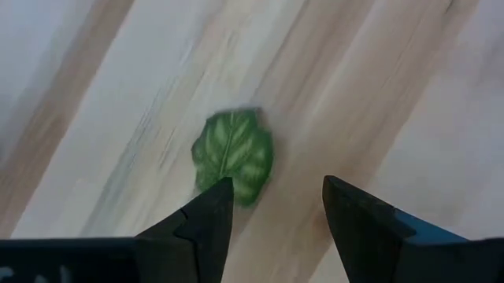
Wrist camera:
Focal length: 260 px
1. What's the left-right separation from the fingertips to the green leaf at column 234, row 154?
Just about 2.0 centimeters to the left.
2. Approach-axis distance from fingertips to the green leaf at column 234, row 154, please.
2.3 centimeters or so.
